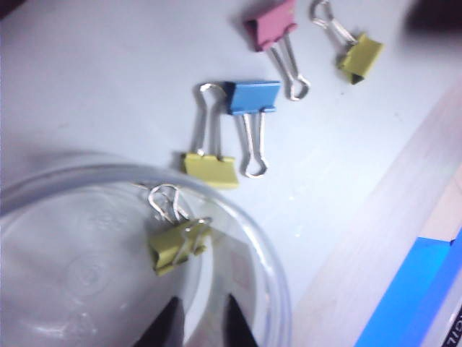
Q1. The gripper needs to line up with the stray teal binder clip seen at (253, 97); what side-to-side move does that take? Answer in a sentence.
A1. Measured left/right from the fingertips, the stray teal binder clip seen at (253, 97) sits 0.6 in right.

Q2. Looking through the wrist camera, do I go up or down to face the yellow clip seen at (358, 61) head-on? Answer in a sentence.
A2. In this camera frame, the fingers aim at the yellow clip seen at (358, 61) once they move up.

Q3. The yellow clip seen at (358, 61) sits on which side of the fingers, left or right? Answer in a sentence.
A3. With the gripper as reference, the yellow clip seen at (358, 61) sits to the right.

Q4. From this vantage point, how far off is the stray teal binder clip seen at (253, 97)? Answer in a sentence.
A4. The range from the camera to the stray teal binder clip seen at (253, 97) is 6.2 in.

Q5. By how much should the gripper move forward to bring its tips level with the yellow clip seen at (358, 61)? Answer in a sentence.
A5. Measured along the approach axis, the fingertips are short of the yellow clip seen at (358, 61) by 5.3 in.

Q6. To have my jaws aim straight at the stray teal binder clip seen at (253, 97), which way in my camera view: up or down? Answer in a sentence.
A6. To be aimed dead at the stray teal binder clip seen at (253, 97), I should move in my camera view up.

